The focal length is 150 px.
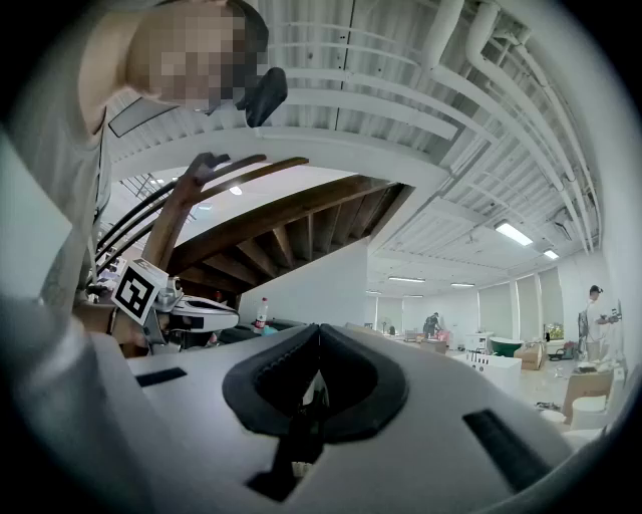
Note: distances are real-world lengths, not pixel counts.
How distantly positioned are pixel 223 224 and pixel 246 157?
25.13 inches

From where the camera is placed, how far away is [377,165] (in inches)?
40.56

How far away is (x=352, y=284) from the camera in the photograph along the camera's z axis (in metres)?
2.18

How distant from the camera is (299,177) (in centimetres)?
117.6

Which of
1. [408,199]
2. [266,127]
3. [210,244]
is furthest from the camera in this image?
[408,199]

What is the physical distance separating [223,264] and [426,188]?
6.171 ft

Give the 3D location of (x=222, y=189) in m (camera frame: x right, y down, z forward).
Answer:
(-0.731, -0.479, 0.946)

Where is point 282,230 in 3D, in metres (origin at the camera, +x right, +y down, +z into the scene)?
(-0.333, -0.204, 1.243)

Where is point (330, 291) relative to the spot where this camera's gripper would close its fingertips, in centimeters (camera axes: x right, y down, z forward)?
(12.7, 46.8, 199.0)

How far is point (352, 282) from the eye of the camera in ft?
7.17

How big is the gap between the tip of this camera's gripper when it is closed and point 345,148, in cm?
117.7

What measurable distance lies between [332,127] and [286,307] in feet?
6.69

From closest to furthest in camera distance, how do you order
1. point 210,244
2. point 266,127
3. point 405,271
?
point 210,244 → point 266,127 → point 405,271

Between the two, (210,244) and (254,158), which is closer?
(210,244)

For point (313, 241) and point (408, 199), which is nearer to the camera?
point (408, 199)

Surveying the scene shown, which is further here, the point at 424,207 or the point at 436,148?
the point at 424,207

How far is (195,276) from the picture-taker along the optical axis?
42.11 inches

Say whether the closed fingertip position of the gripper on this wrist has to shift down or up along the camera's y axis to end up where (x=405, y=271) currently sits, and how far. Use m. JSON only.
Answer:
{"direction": "down", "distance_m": 0.453}

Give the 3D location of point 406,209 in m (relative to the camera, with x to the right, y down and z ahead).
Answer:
(0.898, -0.480, 1.454)

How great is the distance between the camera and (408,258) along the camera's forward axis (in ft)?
9.97

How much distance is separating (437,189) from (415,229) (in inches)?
46.89

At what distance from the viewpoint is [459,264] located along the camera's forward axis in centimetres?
317.0

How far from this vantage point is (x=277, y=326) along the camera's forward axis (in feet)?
4.61

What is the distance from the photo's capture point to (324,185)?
107.8 centimetres

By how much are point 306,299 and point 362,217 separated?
1.30m

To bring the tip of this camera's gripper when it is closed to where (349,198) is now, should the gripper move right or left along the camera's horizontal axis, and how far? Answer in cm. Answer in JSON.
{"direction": "right", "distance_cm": 21.0}

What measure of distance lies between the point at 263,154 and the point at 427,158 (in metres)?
1.34
